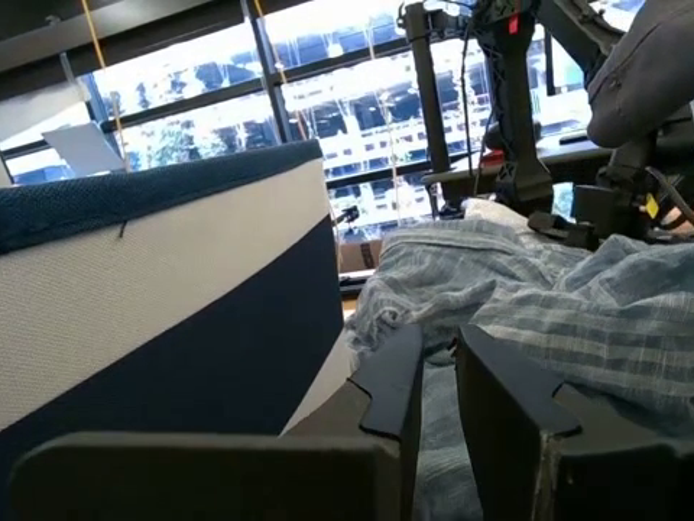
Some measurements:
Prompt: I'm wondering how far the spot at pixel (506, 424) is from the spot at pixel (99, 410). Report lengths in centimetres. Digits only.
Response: 7.9

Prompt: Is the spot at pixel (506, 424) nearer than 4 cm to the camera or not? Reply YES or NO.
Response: NO.

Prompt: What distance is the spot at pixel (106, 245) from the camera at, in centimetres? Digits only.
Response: 9.5

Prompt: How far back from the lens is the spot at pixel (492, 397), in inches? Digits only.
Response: 2.6

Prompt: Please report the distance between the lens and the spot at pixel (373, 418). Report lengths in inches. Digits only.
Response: 2.5

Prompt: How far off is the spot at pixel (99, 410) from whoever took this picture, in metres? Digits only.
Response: 0.095

